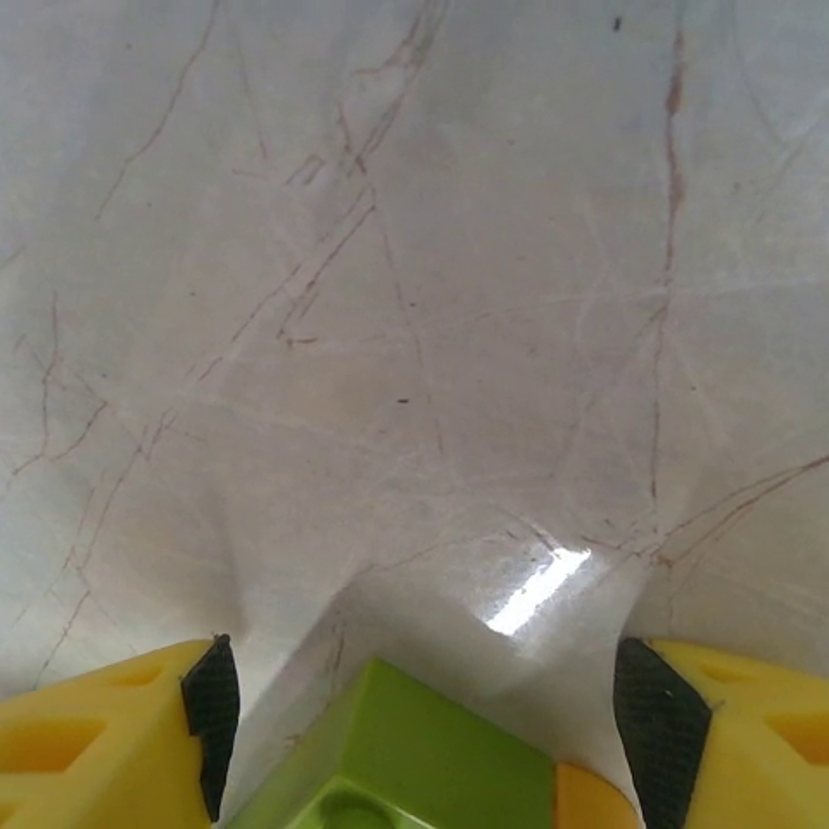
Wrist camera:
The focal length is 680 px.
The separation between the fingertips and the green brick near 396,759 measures 12mm.
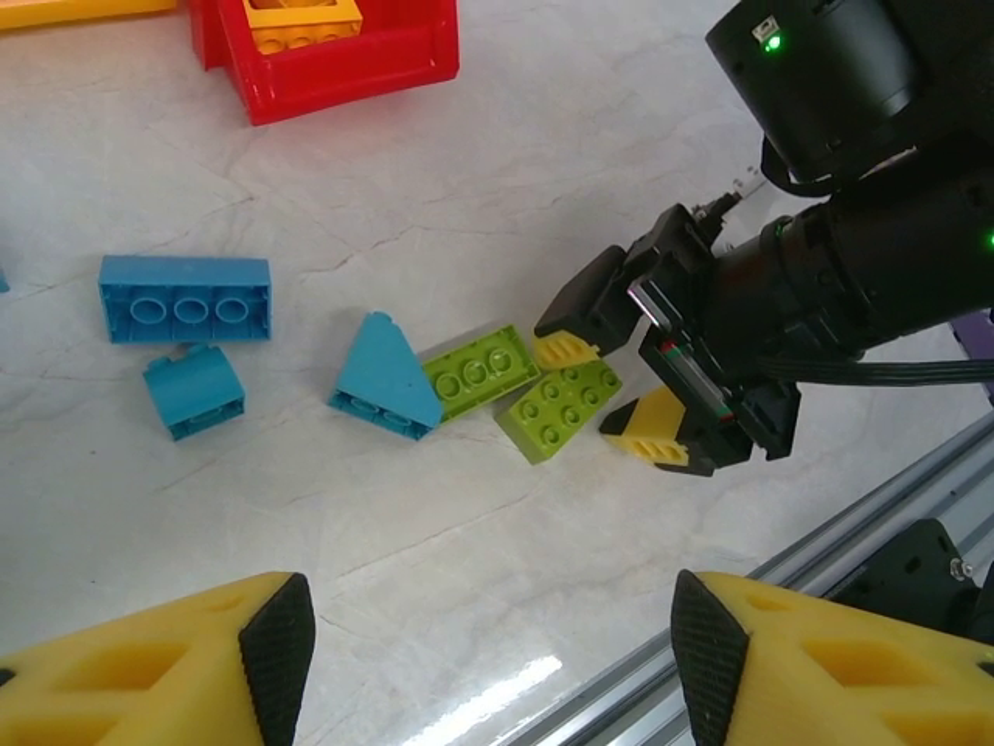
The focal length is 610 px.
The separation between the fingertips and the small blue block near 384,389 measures 181mm.
